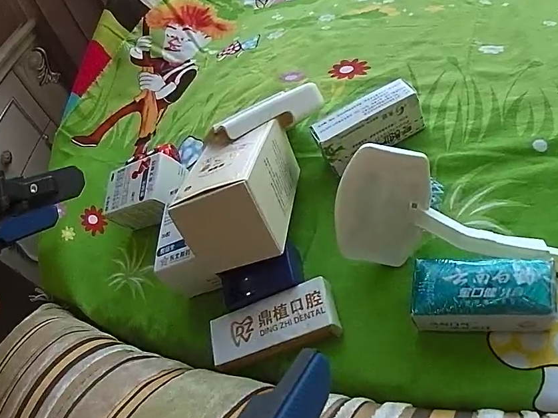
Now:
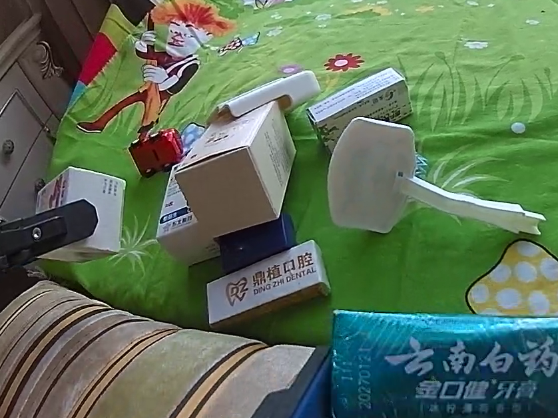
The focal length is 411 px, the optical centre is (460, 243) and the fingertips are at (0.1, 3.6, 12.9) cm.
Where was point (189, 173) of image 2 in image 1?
[183, 208]
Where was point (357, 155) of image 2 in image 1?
[366, 184]
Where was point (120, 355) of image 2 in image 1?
[125, 400]
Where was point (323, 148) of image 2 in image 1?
[329, 169]
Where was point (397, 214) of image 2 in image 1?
[411, 246]
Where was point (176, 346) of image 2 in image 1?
[183, 391]
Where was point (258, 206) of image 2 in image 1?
[260, 241]
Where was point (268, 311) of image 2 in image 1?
[277, 352]
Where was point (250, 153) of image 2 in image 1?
[248, 187]
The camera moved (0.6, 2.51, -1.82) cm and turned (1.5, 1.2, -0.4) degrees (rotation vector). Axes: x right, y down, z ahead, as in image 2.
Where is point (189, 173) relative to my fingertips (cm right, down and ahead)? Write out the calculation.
In image 1: (183, 208)
Lens distortion: too large to triangulate
Depth by eye ≈ 19.1 cm
Right of the camera ≈ -15.2 cm
Down from the camera ≈ -3.9 cm
From the fingertips = (right, down, depth) - fingertips = (-15.2, -3.9, 19.1) - (0.1, 3.6, 12.9) = (-15.3, -7.5, 6.2) cm
Between the fingers? no
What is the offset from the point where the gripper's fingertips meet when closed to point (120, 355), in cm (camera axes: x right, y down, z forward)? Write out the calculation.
In image 1: (125, 400)
Lens distortion: too large to triangulate
Depth by eye ≈ 15.8 cm
Right of the camera ≈ -18.4 cm
Down from the camera ≈ 6.1 cm
From the fingertips = (right, down, depth) - fingertips = (-18.4, 6.1, 15.8) - (0.1, 3.6, 12.9) = (-18.5, 2.5, 2.9) cm
Between the fingers? no
